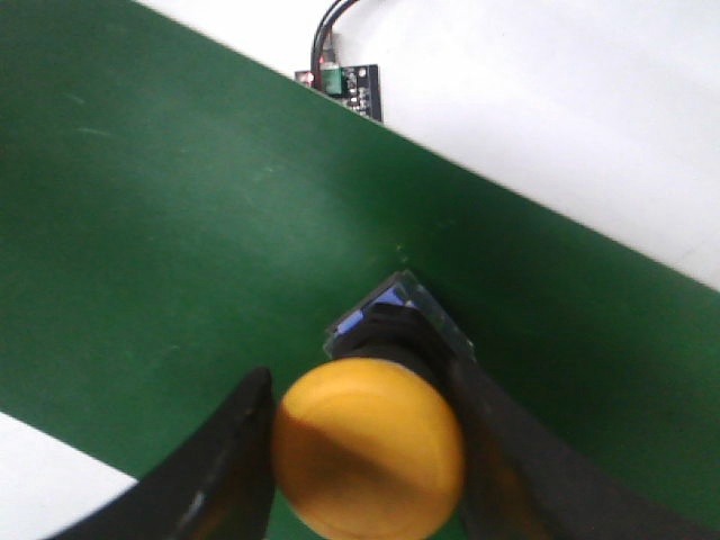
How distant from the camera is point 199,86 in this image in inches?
6.70

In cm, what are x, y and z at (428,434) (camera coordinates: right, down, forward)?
(1.1, 2.9, 9.0)

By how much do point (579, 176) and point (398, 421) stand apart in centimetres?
17.7

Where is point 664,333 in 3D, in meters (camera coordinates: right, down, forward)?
(0.095, 0.024, 0.172)

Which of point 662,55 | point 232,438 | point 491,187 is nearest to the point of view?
point 232,438

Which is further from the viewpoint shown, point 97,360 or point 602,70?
point 602,70

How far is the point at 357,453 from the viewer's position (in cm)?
9.1

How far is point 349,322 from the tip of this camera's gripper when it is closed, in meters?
0.054

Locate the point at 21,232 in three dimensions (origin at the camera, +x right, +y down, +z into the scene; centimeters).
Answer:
(-11.0, -0.8, 18.4)

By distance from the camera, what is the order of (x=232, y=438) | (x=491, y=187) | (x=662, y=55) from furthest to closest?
(x=662, y=55) → (x=491, y=187) → (x=232, y=438)

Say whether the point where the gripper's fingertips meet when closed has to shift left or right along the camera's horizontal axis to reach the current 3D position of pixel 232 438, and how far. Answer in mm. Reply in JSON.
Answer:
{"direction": "left", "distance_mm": 22}

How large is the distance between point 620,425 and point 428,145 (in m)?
0.127

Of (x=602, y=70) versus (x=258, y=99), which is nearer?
(x=258, y=99)

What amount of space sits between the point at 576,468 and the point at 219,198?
0.133 meters

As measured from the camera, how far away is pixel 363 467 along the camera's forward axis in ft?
0.299

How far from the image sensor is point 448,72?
22.9cm

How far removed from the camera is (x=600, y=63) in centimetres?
22.6

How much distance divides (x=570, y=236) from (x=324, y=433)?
11.0 cm

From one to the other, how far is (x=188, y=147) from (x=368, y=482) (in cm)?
12.2

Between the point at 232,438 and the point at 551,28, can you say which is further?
the point at 551,28

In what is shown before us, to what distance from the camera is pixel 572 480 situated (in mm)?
71

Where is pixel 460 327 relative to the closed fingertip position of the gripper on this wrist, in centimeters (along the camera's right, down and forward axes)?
(3.0, -0.9, 6.0)

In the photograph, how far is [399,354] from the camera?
123 millimetres

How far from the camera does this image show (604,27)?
0.736 feet

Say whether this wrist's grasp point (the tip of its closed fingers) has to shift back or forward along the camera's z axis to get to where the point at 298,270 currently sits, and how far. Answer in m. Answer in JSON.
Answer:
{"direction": "forward", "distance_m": 0.062}

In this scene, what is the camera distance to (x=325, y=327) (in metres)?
0.181
